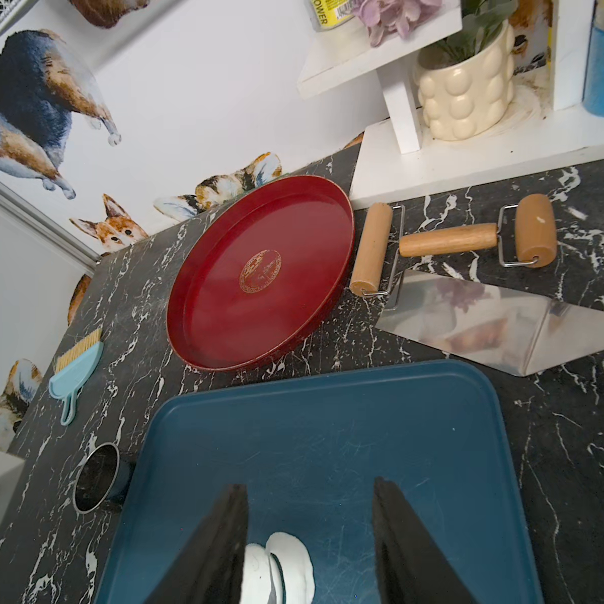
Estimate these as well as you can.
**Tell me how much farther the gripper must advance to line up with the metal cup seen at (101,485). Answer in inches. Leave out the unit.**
7.9

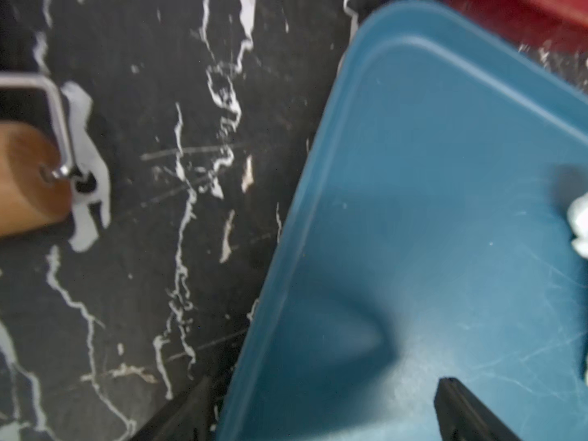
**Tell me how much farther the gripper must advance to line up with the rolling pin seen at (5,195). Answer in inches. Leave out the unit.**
0.2

